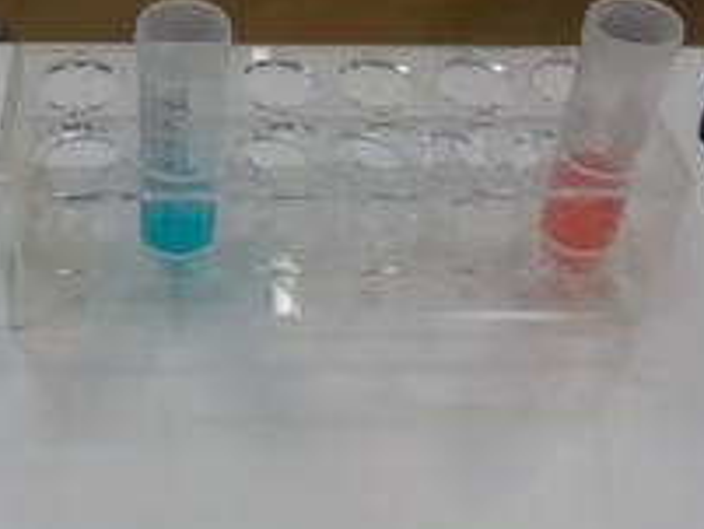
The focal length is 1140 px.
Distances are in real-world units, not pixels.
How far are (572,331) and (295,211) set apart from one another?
0.369ft

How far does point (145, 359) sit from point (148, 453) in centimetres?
3.9

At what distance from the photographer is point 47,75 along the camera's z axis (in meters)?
0.409

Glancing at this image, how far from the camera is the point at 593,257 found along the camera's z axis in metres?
0.426

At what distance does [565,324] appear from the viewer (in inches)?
17.54

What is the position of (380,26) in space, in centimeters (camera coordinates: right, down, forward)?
(4.0, -37.5, 177.6)

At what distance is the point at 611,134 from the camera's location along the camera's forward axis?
390 millimetres

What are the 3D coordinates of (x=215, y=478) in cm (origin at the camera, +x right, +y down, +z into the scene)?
(-4.6, 7.0, 38.0)

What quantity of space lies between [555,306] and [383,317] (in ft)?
0.211

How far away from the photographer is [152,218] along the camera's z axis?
39.4cm

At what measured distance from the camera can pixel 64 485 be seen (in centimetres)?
37.0

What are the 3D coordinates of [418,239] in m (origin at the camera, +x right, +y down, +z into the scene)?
(0.023, -0.010, 0.427)

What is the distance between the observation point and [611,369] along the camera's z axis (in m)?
0.434

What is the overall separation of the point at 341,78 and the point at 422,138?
38 mm

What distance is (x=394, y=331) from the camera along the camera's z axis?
1.418 ft

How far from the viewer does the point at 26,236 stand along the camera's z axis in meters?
0.397
